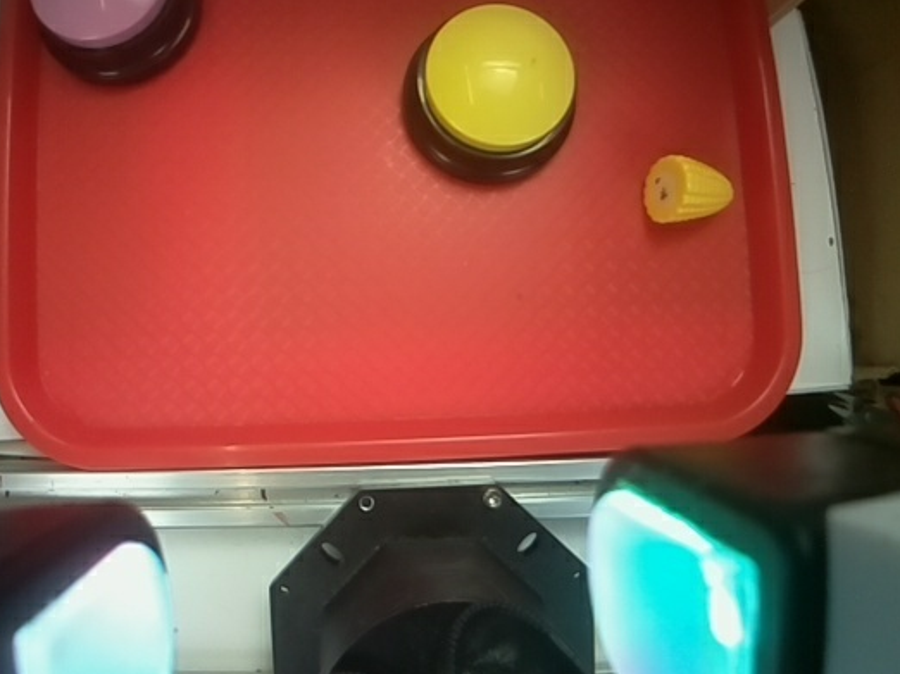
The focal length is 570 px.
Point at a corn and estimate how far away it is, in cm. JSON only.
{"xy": [685, 190], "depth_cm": 27.1}
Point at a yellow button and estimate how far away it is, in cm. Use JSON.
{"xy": [497, 81], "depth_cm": 25.4}
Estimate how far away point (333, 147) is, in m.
0.290
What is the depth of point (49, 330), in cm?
28.3
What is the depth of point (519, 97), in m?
0.255
